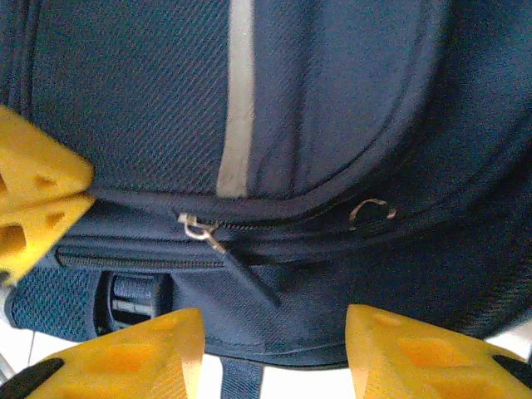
How far are the gripper fingertips from the dark ribbed strap @ 243,376? Roughly is fine. -> 9 cm.
Figure out the three-component gripper-frame offset to the backpack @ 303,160. Roughly is fine. -> To get to the backpack: 1 cm right, 4 cm up and 3 cm forward.
